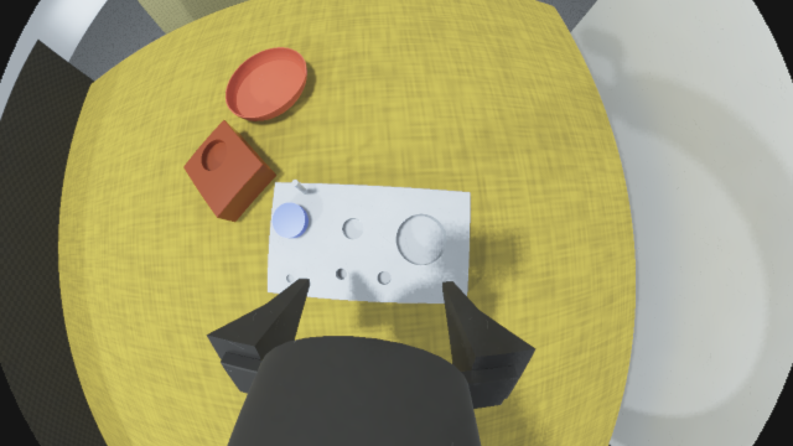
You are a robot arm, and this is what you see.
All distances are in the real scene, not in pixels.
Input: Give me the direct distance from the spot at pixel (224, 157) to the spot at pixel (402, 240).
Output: 17 cm.
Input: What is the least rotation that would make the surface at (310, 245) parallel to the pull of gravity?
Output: 90 deg.
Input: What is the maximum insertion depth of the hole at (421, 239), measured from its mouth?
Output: 1 cm.
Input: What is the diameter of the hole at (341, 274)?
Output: 1 cm.
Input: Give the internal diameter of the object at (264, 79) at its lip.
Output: 9 cm.
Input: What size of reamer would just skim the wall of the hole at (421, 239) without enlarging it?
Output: 4 cm.
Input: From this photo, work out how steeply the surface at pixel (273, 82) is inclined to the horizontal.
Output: 0 deg.
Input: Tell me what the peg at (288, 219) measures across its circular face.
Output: 3 cm.
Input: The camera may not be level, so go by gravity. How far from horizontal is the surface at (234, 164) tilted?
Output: 0 deg.
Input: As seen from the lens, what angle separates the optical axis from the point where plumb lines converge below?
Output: 7 deg.
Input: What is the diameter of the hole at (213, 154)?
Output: 3 cm.
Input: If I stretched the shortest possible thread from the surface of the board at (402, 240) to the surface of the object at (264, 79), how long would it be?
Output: 7 cm.
